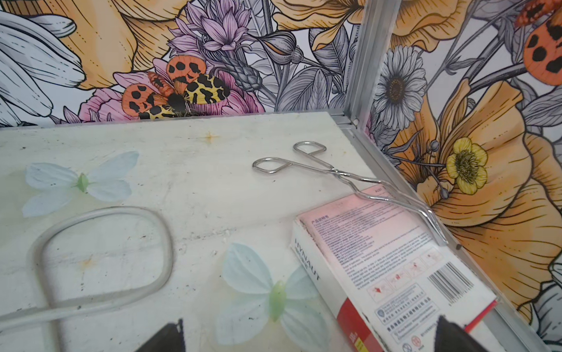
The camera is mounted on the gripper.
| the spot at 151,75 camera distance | 413 millimetres |
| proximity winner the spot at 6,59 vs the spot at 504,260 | The spot at 504,260 |
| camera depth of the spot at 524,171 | 244 millimetres |
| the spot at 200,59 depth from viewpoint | 416 millimetres |
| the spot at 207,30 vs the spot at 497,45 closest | The spot at 497,45 |
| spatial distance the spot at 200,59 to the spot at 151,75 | 73 millimetres |
